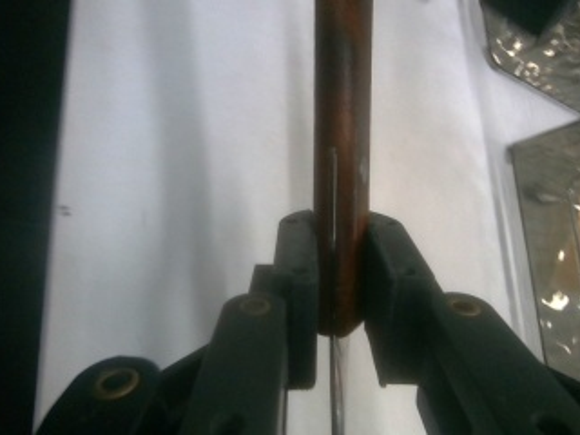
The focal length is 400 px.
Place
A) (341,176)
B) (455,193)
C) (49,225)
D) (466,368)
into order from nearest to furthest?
(466,368) < (341,176) < (49,225) < (455,193)

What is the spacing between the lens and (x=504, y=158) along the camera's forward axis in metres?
0.248

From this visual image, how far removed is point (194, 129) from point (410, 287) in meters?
0.091

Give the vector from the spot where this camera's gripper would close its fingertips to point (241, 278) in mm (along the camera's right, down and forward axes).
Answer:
(-28, 13, 19)

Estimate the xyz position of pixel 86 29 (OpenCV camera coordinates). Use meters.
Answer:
(-0.060, -0.055, 0.118)

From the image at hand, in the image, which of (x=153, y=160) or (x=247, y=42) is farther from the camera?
(x=247, y=42)

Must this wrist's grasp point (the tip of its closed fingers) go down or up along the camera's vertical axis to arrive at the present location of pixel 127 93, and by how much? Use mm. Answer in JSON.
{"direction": "up", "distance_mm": 44}

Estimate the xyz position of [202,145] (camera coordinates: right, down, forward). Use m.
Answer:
(-0.029, -0.024, 0.131)

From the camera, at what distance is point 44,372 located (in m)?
0.097

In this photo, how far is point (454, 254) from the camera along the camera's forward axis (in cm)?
19.9

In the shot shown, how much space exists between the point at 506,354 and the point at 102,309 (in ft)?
0.315

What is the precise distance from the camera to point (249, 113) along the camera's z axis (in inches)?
5.67

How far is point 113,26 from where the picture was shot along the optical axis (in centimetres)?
12.2

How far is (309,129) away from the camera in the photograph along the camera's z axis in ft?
0.520

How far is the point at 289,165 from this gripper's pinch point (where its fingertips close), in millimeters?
48

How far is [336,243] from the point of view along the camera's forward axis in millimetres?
85

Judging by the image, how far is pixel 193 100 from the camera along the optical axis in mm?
133

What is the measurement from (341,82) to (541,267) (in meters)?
0.207

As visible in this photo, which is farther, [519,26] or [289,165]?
[289,165]

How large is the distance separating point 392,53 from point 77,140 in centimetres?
15.6

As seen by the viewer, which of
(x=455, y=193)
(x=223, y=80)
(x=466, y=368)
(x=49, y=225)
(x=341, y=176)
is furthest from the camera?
(x=455, y=193)

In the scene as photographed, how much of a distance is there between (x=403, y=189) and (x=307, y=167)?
0.057m

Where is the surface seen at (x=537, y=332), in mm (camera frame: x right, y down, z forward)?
(146, 68, 226)

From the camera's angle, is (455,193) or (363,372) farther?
(455,193)

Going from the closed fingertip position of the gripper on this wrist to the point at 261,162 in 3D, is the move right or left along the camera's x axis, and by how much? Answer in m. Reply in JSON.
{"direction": "left", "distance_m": 0.022}

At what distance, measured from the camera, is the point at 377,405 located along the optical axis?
0.154 meters
